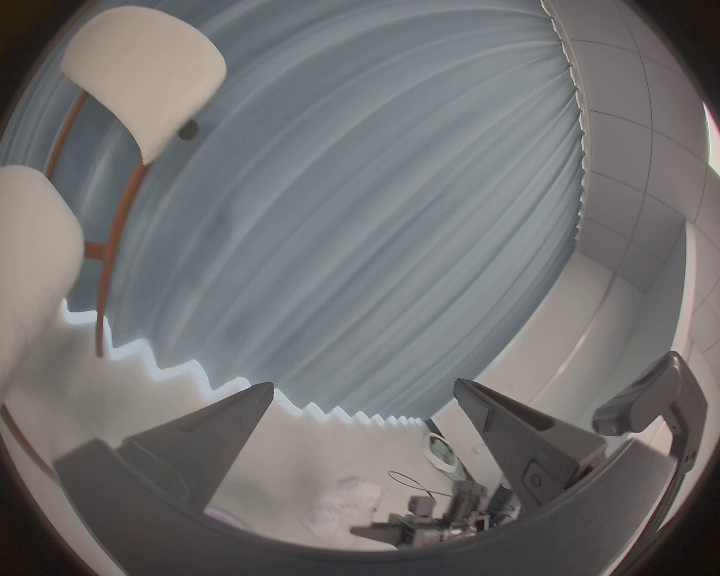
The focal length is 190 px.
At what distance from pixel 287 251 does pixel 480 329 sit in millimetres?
1231

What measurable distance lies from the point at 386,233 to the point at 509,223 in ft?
2.12

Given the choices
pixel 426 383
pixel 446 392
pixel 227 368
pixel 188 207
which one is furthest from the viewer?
pixel 446 392

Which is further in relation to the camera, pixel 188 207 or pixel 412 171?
pixel 412 171

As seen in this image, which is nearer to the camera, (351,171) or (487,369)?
(351,171)

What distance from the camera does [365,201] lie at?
0.48 metres

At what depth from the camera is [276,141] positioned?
0.35 meters

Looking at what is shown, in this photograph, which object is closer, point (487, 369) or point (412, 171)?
point (412, 171)

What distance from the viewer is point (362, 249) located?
597mm

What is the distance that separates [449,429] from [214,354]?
2.22 metres

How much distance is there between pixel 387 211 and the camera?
18.93 inches

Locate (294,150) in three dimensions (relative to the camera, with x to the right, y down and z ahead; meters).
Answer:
(-0.144, -0.303, 0.357)

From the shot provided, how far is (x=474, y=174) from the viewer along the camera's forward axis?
577 millimetres

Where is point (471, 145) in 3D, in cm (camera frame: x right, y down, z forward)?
(33.9, -43.5, 45.5)

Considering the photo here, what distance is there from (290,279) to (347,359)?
435 millimetres

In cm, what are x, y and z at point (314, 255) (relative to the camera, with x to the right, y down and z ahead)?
(-12.2, -9.0, 51.4)

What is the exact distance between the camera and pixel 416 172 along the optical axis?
1.537ft

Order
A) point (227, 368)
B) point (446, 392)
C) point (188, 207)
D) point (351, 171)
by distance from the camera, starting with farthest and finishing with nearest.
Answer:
point (446, 392) → point (227, 368) → point (351, 171) → point (188, 207)

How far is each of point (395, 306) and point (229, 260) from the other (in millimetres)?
562

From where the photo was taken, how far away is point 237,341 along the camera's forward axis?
1.877 ft

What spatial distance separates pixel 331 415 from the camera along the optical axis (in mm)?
997

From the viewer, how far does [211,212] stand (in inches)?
14.84

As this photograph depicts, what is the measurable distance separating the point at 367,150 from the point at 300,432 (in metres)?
1.10
